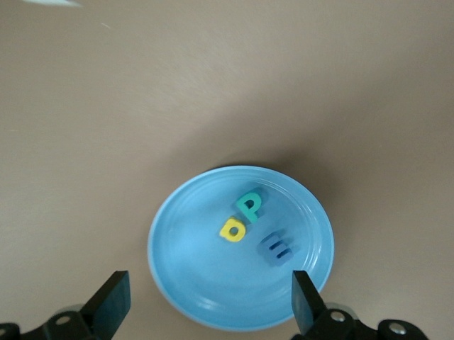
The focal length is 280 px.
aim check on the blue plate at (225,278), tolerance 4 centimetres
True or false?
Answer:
False.
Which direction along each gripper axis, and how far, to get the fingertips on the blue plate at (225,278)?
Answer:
0.6 centimetres right, 7.6 centimetres down, 15.4 centimetres forward.
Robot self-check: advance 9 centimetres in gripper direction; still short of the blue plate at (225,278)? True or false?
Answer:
True.
